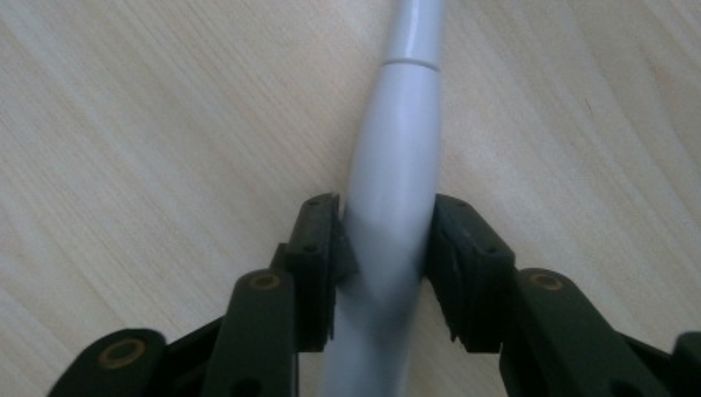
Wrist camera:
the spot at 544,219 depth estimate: 117 mm
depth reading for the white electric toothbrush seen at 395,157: 83 mm
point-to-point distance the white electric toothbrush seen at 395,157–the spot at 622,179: 85 mm
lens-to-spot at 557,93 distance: 113 mm
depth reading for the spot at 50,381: 125 mm
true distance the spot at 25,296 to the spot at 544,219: 177 mm
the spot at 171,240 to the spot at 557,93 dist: 135 mm
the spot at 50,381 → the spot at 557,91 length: 197 mm
